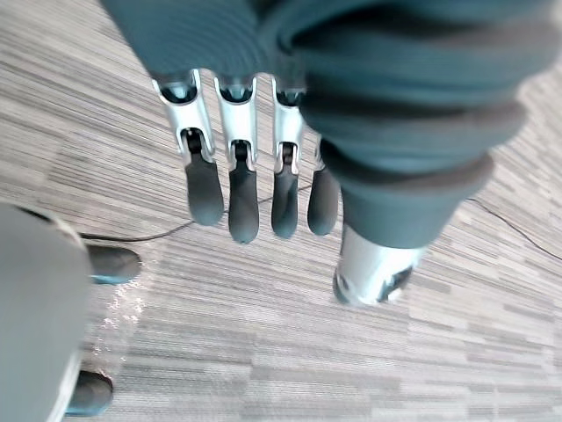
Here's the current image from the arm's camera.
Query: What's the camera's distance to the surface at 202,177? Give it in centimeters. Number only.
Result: 13
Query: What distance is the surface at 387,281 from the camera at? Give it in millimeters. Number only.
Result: 133
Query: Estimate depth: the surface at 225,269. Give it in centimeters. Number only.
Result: 61
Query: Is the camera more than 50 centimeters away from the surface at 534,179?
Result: yep
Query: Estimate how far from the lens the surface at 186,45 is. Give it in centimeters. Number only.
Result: 7
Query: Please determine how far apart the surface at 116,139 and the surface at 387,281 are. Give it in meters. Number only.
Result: 0.60
